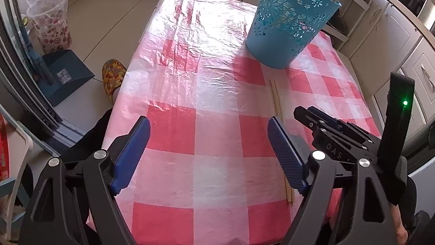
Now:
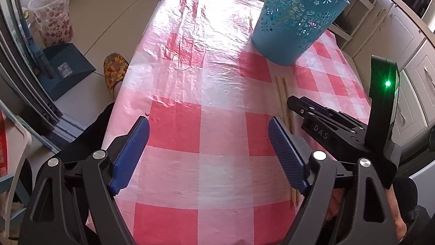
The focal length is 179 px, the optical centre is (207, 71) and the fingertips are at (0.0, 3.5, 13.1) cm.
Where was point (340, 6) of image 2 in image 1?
[331, 9]
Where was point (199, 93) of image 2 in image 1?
[193, 97]
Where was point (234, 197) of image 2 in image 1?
[228, 197]
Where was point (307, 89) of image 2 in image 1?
[301, 91]
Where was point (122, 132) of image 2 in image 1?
[120, 135]
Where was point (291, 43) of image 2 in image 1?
[284, 47]
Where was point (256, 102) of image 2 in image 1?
[250, 105]
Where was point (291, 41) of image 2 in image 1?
[284, 44]
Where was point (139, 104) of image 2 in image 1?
[136, 108]
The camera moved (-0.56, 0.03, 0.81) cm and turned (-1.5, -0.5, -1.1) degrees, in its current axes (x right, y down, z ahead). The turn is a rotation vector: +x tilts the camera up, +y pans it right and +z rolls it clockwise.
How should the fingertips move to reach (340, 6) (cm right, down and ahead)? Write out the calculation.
Same point in image 1: (331, 9)
Lens distortion: too large to triangulate
Depth by eye ≈ 18.6 cm
Right of the camera ≈ 18.5 cm
Down from the camera ≈ -9.0 cm
From the fingertips = (right, down, depth) - fingertips = (18.5, -9.0, 18.6) - (0.0, 3.5, 13.1) = (18.5, -12.5, 5.5) cm
Would the fingertips close on that exact spot? no
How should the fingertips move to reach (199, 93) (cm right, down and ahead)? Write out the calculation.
Same point in image 1: (193, 97)
Lens distortion: small
Corrected for the turn = (193, 97) rotated by (1.5, 0.5, 1.1) degrees = (194, 92)
Shift in x = 194 - 199 = -5 px, too small to triangulate
Depth by eye ≈ 20.7 cm
Right of the camera = (x - centre x) · depth / focal length = (199 - 207) · 20.7 / 179 = -0.9 cm
Down from the camera = (y - centre y) · depth / focal length = (93 - 71) · 20.7 / 179 = 2.5 cm
From the fingertips = (right, down, depth) - fingertips = (-0.9, 2.5, 20.7) - (0.0, 3.5, 13.1) = (-0.9, -1.0, 7.6) cm
Would the fingertips close on that exact spot? no
